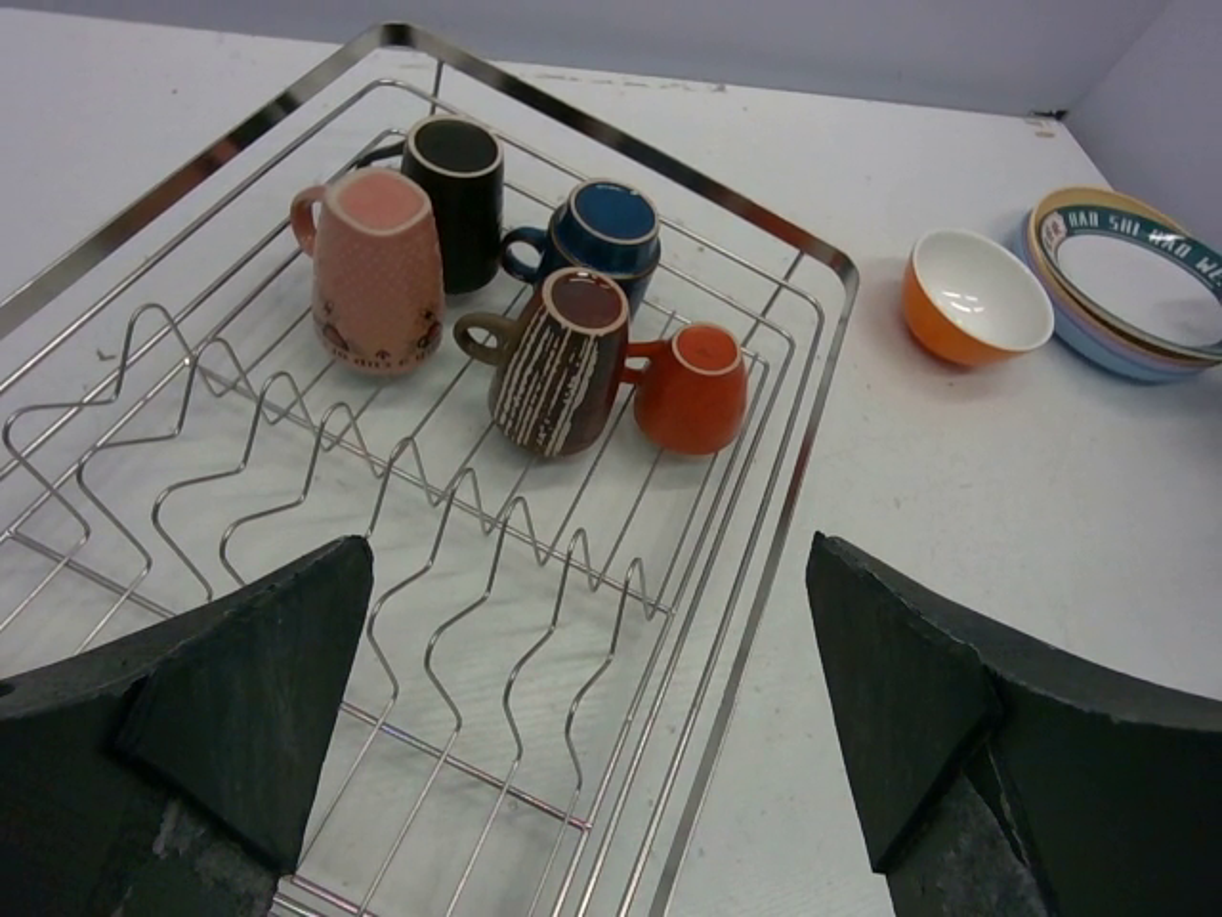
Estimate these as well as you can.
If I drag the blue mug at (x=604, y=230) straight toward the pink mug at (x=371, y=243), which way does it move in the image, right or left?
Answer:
Left
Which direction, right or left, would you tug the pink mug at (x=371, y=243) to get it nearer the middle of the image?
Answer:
Right
